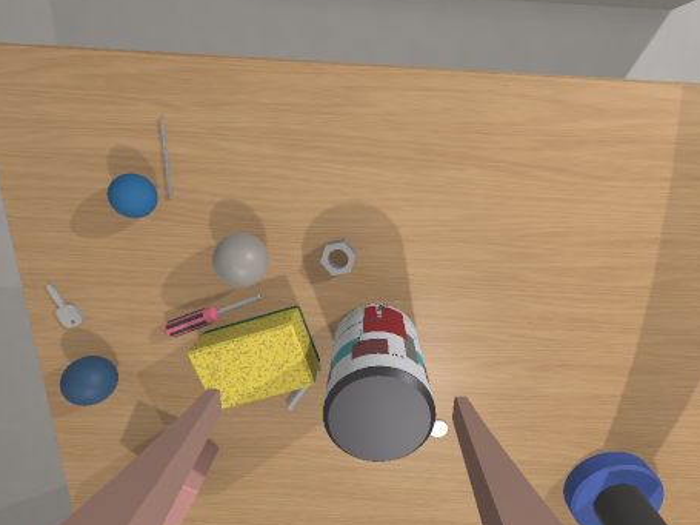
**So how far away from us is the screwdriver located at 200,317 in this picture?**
About 348 mm

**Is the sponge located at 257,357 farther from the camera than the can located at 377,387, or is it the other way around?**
The sponge

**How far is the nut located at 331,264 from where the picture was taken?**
About 334 mm

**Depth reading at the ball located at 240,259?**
About 303 mm

